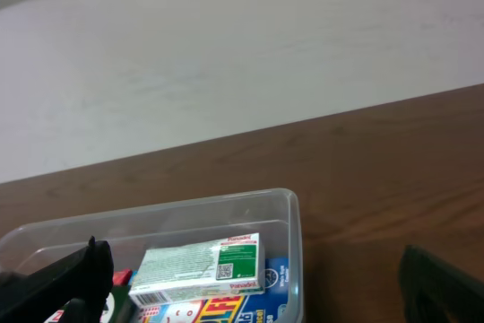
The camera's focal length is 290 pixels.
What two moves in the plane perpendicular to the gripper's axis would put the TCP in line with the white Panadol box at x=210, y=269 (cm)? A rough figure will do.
It's 4 centimeters left and 12 centimeters down.

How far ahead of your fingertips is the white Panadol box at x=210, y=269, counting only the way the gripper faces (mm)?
About 116 millimeters.

